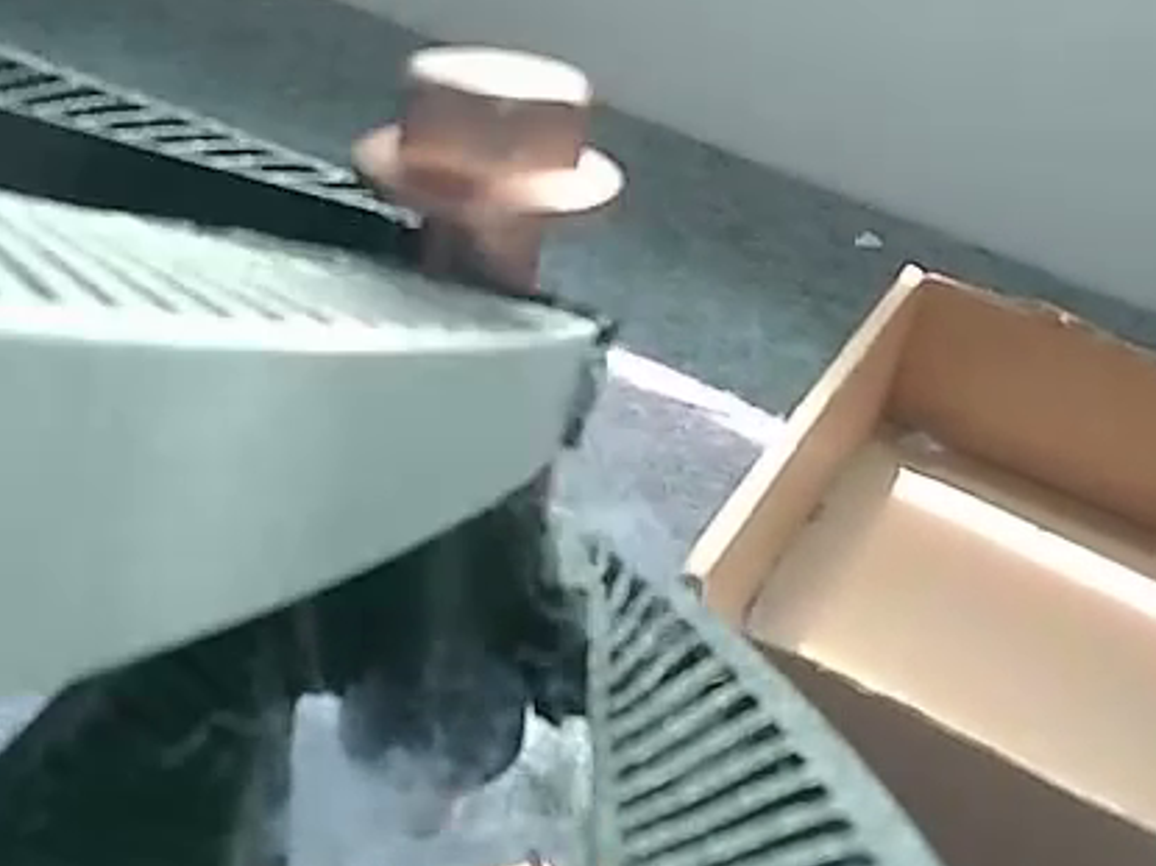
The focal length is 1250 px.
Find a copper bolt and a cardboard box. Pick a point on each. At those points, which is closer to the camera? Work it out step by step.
Copper bolt: at (488, 154), depth ≈ 8.9 cm
Cardboard box: at (1062, 572), depth ≈ 32.0 cm
Compare the depths: 8.9 < 32.0
Closer to the camera: copper bolt
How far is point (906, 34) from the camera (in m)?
0.460
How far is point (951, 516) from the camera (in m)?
0.332
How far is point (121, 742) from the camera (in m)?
0.089
